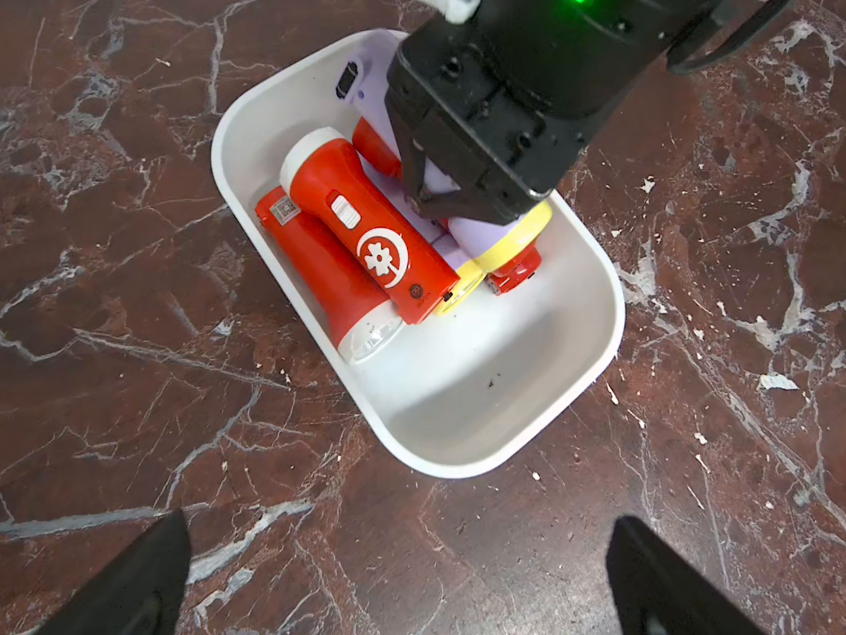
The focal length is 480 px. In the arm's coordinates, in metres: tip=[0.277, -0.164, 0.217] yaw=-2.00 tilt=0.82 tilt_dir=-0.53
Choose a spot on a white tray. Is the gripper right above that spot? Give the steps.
White tray: at (482, 373)
Spot straight below the gripper: (363, 484)
Offset right in the image: about 0.077 m
Offset up in the image: about 0.063 m
Image right, in the arm's axes = (cos(yaw), sin(yaw)) = (cos(-2.00), sin(-2.00)) = (-0.416, -0.909)
Image up, in the arm's axes = (-sin(yaw), cos(yaw)) = (0.909, -0.416)
Move = offset right * image right + offset up * image up = 0.077 * (-0.416, -0.909) + 0.063 * (0.909, -0.416) = (0.025, -0.096) m
Goal = tip + move = (0.277, -0.164) + (0.025, -0.096) = (0.302, -0.260) m
Distance to move = sqrt(0.025^2 + (-0.096)^2) = 0.099 m
Lined up (within 0.02 m)? 0.099 >= 0.02, so no
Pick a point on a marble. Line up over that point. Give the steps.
Marble: at (20, 358)
Spot straight below the gripper: (363, 484)
Offset right in the image: about -0.213 m
Offset up in the image: about 0.070 m
Image right, in the arm's axes = (cos(yaw), sin(yaw)) = (cos(-2.00), sin(-2.00)) = (-0.416, -0.909)
Image up, in the arm's axes = (-sin(yaw), cos(yaw)) = (0.909, -0.416)
Move = offset right * image right + offset up * image up = -0.213 * (-0.416, -0.909) + 0.070 * (0.909, -0.416) = (0.152, 0.164) m
Goal = tip + move = (0.277, -0.164) + (0.152, 0.164) = (0.429, 0.000) m
Distance to move = sqrt(0.152^2 + 0.164^2) = 0.224 m
Lined up already (within 0.02 m)? 0.224 >= 0.02, so no
